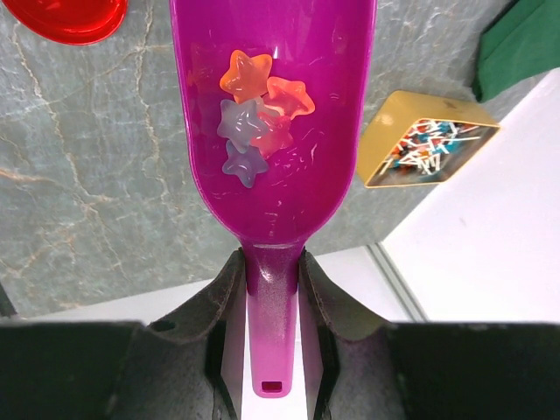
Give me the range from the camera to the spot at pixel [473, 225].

That's 635 millimetres.

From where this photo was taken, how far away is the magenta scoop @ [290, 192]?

That's 117 millimetres.

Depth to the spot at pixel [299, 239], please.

The camera is 119 millimetres from the spot at pixel [299, 239].

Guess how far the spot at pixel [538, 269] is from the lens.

Somewhere near 550 millimetres.

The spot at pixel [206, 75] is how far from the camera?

Roughly 103 millimetres from the viewpoint.

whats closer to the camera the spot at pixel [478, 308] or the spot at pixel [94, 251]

The spot at pixel [94, 251] is closest.

